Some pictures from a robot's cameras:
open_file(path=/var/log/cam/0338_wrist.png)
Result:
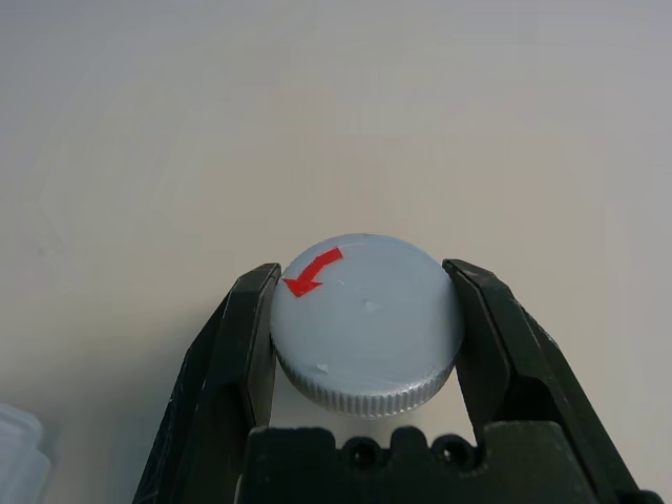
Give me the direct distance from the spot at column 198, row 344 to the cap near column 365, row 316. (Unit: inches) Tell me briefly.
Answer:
Around 1.6 in, point to point.
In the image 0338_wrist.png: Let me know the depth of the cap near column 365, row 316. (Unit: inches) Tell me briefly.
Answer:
Roughly 4.1 in from the viewpoint.
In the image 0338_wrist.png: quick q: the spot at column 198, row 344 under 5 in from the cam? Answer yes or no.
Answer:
Yes.
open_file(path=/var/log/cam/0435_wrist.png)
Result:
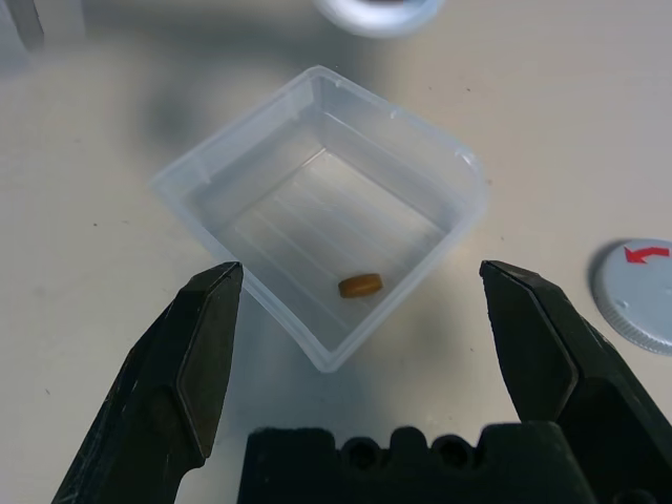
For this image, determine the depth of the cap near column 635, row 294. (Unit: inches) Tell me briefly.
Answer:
Somewhere near 7.3 in.
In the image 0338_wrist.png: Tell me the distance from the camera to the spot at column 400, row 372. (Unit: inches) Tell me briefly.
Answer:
3.8 in, roughly.
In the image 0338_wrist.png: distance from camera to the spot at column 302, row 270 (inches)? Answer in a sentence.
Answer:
It's about 4.5 in away.
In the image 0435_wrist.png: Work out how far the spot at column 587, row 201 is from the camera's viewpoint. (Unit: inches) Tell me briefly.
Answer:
Somewhere near 8.6 in.
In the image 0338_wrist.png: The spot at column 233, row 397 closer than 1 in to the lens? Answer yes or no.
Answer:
No.
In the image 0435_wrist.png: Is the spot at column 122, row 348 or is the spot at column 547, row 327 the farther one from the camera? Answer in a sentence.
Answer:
The more distant is the spot at column 122, row 348.
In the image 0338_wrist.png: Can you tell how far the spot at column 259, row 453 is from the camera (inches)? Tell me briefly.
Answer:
Roughly 2.4 in from the viewpoint.
